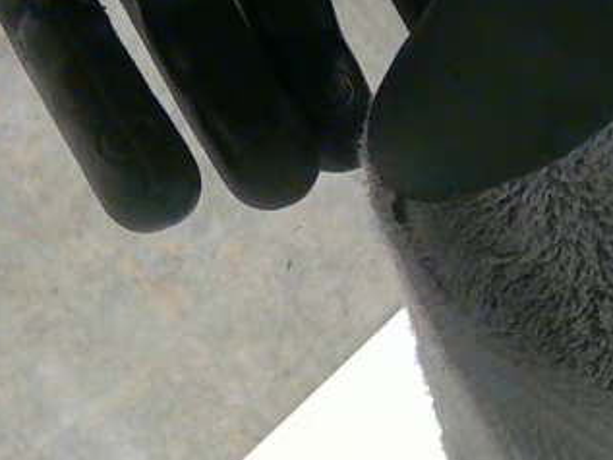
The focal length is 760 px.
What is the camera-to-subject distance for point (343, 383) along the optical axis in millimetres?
651

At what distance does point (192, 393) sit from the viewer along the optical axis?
67.4cm

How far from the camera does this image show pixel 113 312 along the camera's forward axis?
661 mm

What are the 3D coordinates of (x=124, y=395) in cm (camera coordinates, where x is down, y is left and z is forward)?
(14.3, 15.6, 66.7)

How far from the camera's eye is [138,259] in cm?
66.0

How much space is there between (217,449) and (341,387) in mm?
128

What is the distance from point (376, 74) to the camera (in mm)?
676

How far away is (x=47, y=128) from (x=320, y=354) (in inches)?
11.95

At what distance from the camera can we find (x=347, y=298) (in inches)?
27.00

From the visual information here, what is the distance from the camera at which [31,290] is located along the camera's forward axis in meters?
0.65

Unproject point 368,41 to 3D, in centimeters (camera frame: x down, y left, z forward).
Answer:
(-16.8, -5.6, 67.1)

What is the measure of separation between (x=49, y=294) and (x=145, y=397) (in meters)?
0.12

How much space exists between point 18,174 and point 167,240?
0.13 meters

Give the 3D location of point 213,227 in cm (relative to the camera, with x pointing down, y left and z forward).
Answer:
(-0.3, 8.0, 66.6)

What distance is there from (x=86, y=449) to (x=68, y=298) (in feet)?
0.43

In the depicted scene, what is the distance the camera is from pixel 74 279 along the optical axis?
0.65 metres

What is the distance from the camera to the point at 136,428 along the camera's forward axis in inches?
26.40

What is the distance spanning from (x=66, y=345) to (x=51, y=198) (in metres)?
0.12
